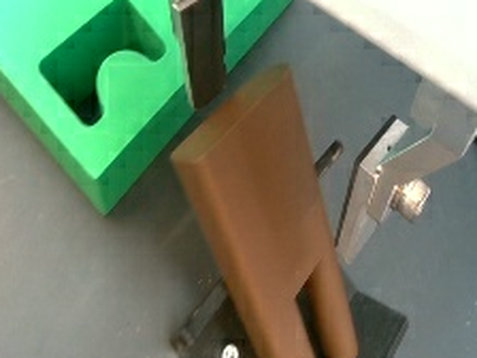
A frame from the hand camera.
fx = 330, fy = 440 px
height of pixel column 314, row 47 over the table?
0.0 cm

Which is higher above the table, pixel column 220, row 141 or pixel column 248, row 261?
Pixel column 220, row 141

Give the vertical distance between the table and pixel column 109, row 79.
5.0 cm

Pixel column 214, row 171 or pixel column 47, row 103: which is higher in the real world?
Pixel column 214, row 171

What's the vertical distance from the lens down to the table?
22.4 cm

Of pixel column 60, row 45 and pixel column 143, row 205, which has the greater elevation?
Pixel column 60, row 45

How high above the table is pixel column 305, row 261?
7.4 cm

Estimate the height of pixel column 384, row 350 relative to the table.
3.4 cm

